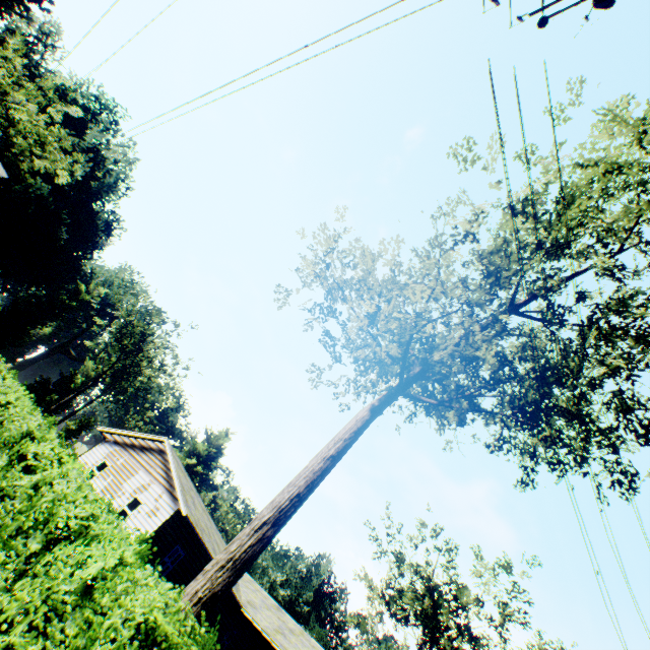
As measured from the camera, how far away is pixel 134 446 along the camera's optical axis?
22.7 metres

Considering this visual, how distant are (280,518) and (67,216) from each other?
193 ft

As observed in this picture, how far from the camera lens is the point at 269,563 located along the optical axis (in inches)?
2640

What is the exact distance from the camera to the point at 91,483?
17.3ft

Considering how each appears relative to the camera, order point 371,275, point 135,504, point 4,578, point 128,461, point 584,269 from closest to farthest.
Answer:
1. point 4,578
2. point 584,269
3. point 371,275
4. point 128,461
5. point 135,504

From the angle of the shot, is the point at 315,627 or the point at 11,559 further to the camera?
the point at 315,627

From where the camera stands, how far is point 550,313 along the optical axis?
701cm

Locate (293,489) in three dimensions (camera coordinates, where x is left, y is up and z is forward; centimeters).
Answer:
(76, -388, 768)

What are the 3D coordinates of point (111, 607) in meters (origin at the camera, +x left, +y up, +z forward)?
(2.27, -3.01, 3.46)

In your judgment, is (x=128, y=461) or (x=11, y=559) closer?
(x=11, y=559)

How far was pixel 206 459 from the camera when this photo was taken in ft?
210

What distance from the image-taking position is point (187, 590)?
6004 millimetres

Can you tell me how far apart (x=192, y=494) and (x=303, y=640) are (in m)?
12.7

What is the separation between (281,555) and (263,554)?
433 centimetres

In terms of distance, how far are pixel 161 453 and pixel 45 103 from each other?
123ft

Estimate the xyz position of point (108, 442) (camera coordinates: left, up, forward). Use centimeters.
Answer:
(1573, -851, 2358)

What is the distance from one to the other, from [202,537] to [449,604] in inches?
1005

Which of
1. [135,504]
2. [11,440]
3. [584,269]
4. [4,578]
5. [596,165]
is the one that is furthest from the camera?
[135,504]

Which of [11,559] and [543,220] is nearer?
[11,559]

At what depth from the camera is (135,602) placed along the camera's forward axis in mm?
3512

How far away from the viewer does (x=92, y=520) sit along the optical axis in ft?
15.2

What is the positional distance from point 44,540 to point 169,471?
17.9m

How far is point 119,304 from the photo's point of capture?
54.5 m
